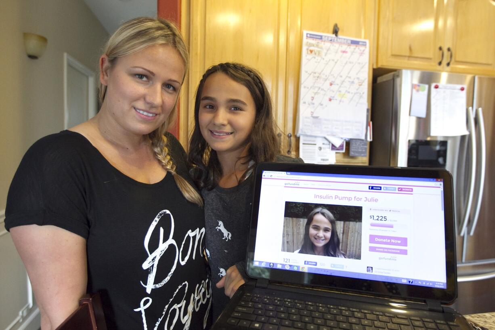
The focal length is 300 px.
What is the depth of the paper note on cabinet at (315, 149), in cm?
180.5
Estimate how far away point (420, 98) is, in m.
1.75
